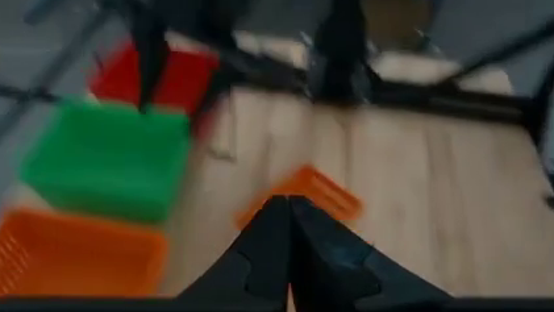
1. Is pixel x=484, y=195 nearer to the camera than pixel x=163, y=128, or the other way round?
pixel x=163, y=128
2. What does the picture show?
A blurry view from a gripper over a light wooden table with red, green and orange plastic containers and dark equipment behind them.
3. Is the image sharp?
No, it's blurry
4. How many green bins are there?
One
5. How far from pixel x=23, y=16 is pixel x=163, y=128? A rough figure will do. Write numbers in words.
two hundred sixty-three centimetres
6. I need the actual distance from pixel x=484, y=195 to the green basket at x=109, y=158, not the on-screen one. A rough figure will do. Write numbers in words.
fifty-seven centimetres
